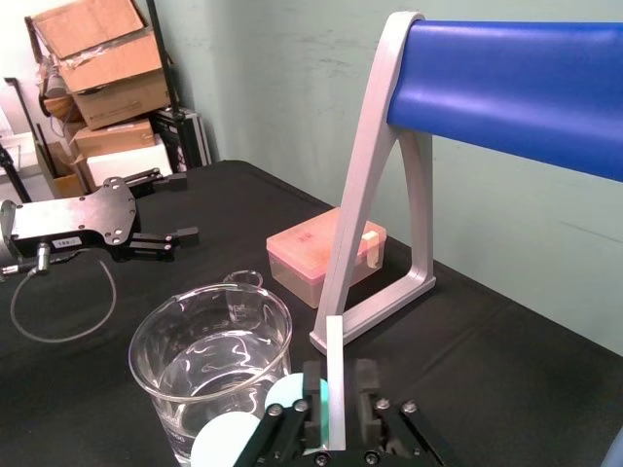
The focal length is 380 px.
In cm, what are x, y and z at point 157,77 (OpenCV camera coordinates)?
(-66.5, -68.4, 160.1)

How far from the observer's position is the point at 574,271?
0.610 meters

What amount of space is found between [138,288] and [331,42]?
2.279 feet

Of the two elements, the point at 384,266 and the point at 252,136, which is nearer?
the point at 384,266

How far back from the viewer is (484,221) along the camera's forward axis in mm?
711

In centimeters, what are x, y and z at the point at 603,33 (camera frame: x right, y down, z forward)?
(13.7, -9.8, 18.1)

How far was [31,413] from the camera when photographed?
0.322 meters

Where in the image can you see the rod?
(336, 380)

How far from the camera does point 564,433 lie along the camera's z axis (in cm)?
28.7

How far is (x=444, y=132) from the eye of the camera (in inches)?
9.78

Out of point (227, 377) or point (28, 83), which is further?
point (28, 83)

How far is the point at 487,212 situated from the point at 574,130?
1.768ft

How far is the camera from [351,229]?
305 millimetres

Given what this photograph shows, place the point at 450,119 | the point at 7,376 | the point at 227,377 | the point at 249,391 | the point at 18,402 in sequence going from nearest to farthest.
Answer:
1. the point at 249,391
2. the point at 450,119
3. the point at 227,377
4. the point at 18,402
5. the point at 7,376

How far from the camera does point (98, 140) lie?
1542 mm

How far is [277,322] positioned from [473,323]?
8.93 inches

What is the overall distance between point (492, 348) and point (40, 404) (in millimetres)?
408

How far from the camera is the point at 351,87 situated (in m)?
0.866
